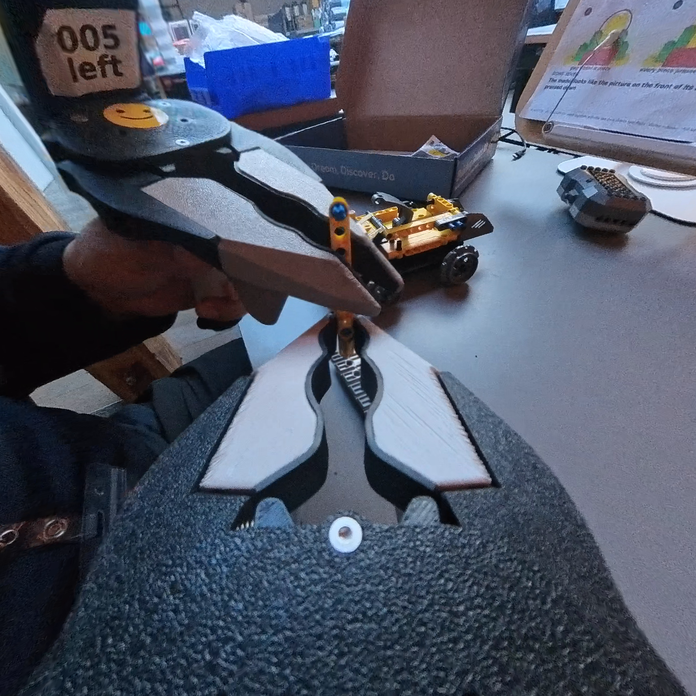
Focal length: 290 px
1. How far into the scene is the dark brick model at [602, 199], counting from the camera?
~29.8 centimeters
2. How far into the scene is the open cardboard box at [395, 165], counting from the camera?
~40.7 centimeters
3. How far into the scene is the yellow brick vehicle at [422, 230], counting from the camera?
~28.2 centimeters
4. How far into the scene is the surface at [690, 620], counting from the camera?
~12.4 centimeters
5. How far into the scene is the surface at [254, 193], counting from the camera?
~13.7 centimeters
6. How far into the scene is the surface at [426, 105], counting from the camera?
~53.9 centimeters
